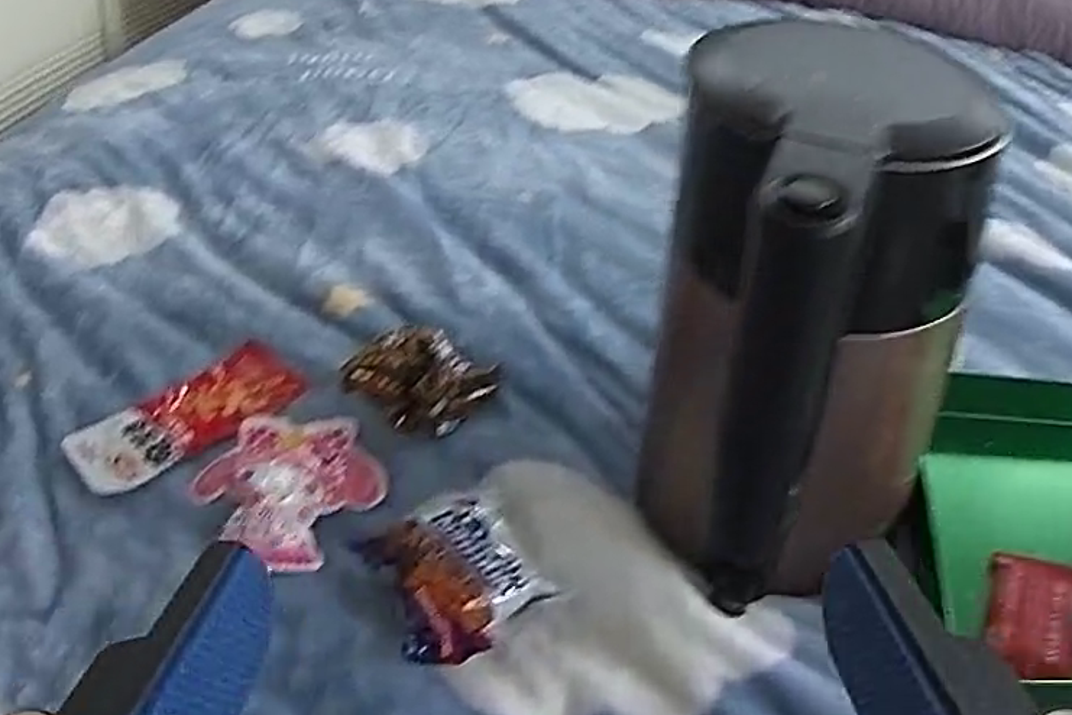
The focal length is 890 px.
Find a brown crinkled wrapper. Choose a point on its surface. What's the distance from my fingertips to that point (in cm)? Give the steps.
Where the fingertips would meet: at (554, 558), depth ~ 12.9 cm
Brown crinkled wrapper: at (423, 375), depth ~ 45.8 cm
Ahead = object depth - fingertip depth = 45.8 - 12.9 = 32.9 cm
Right of the fingertips ~ -6.5 cm
Down from the fingertips ~ -0.4 cm
Total distance = sqrt(ahead**2 + right**2 + down**2) = sqrt(32.9**2 + (-6.5)**2 + (-0.4)**2) = 33.5 cm
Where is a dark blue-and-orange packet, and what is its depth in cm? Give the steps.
Pixel: (466, 569)
Edges: (420, 514), (489, 646)
Size in pixels = sqrt((489 - 420)**2 + (646 - 514)**2) = 149 px
Real size ~ 6.5 cm
Distance from the camera = focal length * real size / size in pixels = 890 * 6.5 / 149 = 38.8 cm
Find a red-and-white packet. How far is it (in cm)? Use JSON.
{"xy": [181, 437], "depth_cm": 46.2}
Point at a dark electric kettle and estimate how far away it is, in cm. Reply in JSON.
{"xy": [810, 313], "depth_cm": 25.1}
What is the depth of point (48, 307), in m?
0.560
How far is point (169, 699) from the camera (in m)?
0.082
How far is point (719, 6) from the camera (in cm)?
119.1
